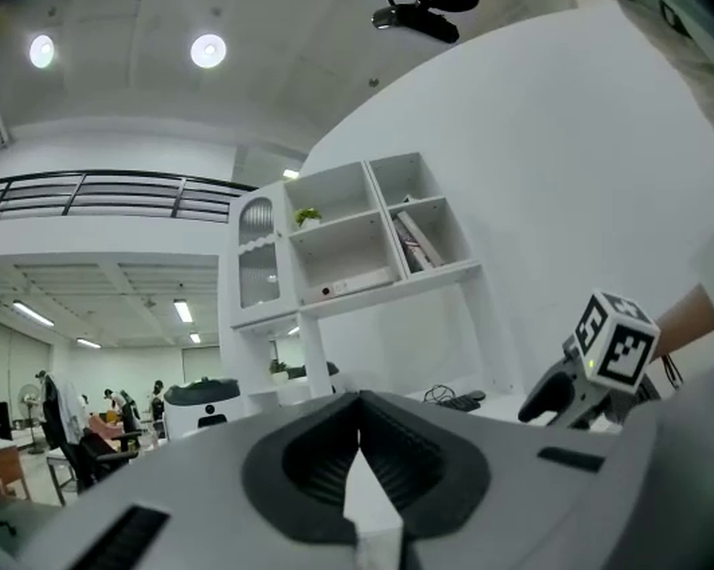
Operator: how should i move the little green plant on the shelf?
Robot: grip it gently by its pot and keep it upright so the leaves don't get crushed.
Operator: Camera-to-white shelf located at x=354, y=242 range? Roughly is fine.
Robot: 1.0 m
Operator: From the point at x=318, y=150, how far is the white shelf located at x=354, y=242? Roughly is fine.
Robot: 2.2 m
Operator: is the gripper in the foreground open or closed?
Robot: its black jaws look nearly closed, with just a narrow gap between them.
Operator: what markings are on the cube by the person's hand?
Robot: it has black and white square marker patterns on its faces.
